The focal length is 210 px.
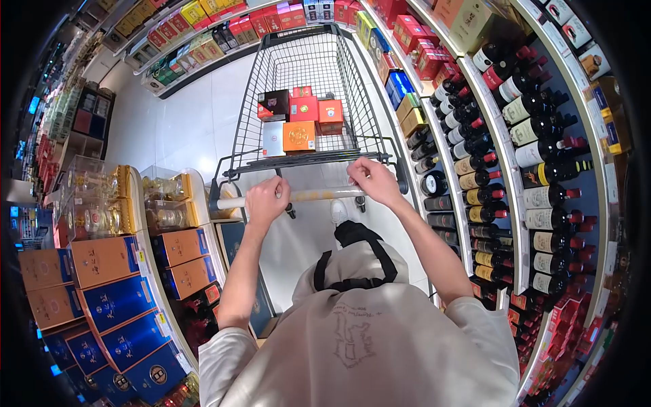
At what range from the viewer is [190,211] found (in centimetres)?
93.4

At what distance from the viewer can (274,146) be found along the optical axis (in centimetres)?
81.0

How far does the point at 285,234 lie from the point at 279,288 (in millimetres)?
415

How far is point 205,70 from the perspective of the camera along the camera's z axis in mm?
1445

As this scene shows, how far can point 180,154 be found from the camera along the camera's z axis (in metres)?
1.51

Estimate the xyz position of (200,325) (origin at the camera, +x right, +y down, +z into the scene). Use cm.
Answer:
(-56.7, 56.1, 72.0)

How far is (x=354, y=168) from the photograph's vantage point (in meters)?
0.46

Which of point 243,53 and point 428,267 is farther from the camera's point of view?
point 243,53

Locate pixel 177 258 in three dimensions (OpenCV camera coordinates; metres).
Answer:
(-0.613, 0.228, 0.701)

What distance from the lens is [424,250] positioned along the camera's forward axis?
1.261ft

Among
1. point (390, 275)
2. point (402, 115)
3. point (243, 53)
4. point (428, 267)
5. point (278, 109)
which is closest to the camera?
point (428, 267)

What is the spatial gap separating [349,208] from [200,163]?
1289 millimetres

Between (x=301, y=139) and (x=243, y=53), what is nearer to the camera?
(x=301, y=139)

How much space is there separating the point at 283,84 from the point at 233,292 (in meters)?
1.02

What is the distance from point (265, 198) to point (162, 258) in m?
0.62

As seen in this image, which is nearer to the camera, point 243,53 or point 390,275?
point 390,275

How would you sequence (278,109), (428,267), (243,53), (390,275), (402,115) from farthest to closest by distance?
(243,53) > (402,115) > (278,109) > (390,275) > (428,267)

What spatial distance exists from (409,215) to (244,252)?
1.178 ft

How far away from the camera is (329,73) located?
0.97 m

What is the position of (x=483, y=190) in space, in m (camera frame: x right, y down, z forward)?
(0.687, -0.058, 0.699)

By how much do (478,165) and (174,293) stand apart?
1383 millimetres

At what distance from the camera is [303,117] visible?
0.76 meters

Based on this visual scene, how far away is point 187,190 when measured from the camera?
3.104ft
